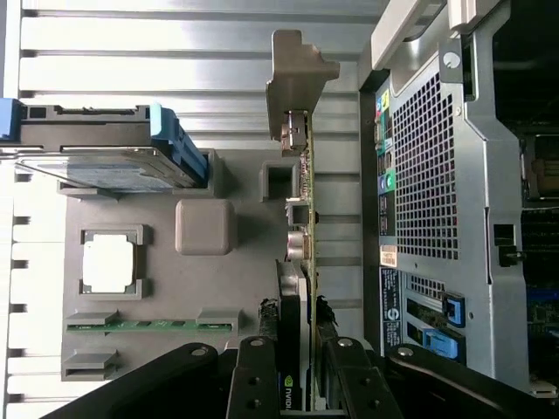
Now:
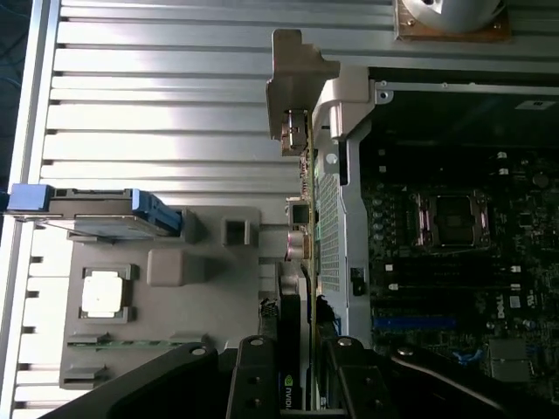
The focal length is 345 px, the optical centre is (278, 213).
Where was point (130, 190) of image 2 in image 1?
[146, 108]
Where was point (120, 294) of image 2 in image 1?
[131, 263]
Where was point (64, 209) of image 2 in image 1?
[44, 137]
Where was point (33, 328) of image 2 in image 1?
[24, 306]
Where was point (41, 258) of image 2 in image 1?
[27, 219]
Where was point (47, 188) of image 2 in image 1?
[15, 103]
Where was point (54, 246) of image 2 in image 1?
[43, 203]
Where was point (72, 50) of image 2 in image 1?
out of view
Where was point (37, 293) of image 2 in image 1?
[25, 263]
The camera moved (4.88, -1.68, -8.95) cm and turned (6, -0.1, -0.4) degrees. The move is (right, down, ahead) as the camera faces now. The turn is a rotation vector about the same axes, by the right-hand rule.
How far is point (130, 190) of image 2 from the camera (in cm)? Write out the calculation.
Same point in image 1: (146, 108)
Lens distortion: small
Without the rotation = (146, 108) rotated by (-6, 0.1, 0.4) degrees = (151, 146)
Parallax in y = 146 - 190 = -44 px
Pixels from centre = 146 - 213 = -67 px
Depth = (focal length × move down - pixels from centre × move ahead) / parallax = (345 × (-1.68) - (-67) × (-8.95)) / (-44) = (-579.6 - 599.65) / (-44) = -1179.25 / (-44) = 26.8 cm
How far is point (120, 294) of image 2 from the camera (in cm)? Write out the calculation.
Same point in image 1: (131, 263)
Lens distortion: small
Without the rotation = (131, 263) rotated by (-6, 0.1, 0.4) degrees = (128, 299)
Parallax in x = 128 - 120 = 8 px, too small to triangulate
Estimated depth ≈ 37.8 cm
